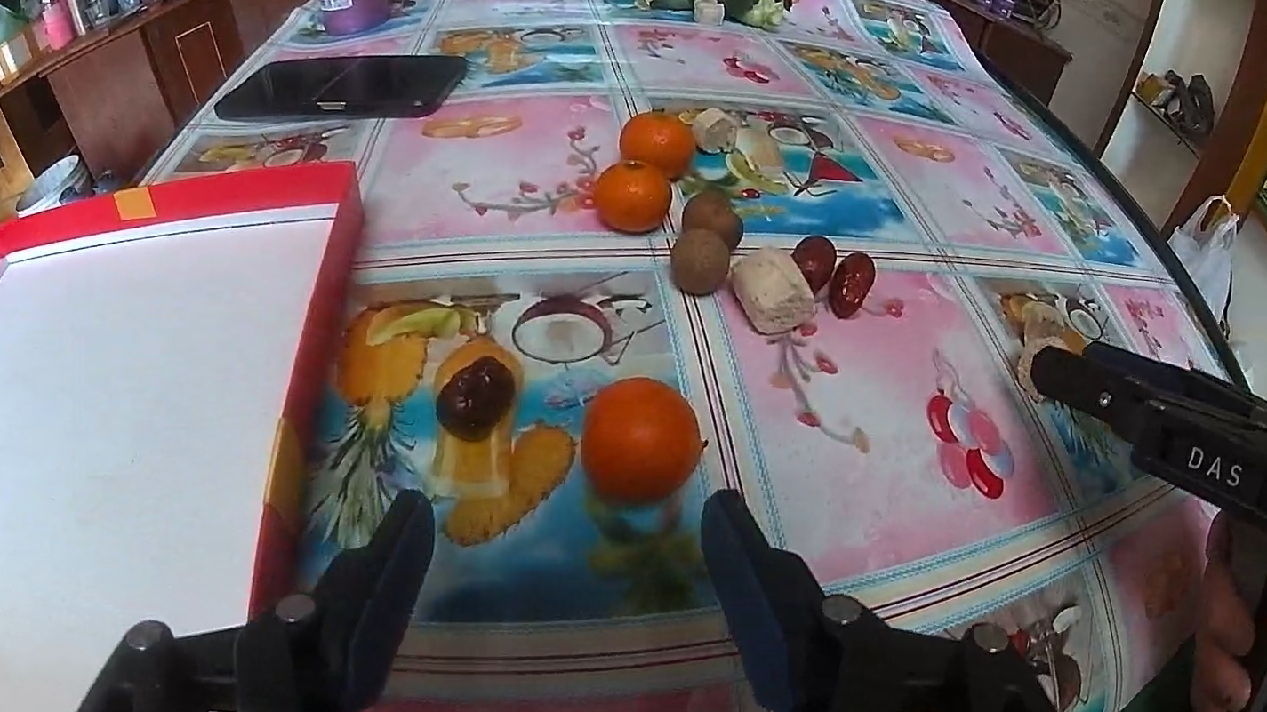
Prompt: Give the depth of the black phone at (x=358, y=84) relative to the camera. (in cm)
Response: It's about 29.6 cm away.

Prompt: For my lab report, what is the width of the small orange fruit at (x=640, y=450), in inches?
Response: I'd put it at 1.2 in.

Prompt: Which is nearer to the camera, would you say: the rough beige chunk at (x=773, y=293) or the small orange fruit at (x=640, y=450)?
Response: the small orange fruit

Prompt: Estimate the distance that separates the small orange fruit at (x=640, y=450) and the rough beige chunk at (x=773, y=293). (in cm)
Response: That's roughly 8.1 cm.

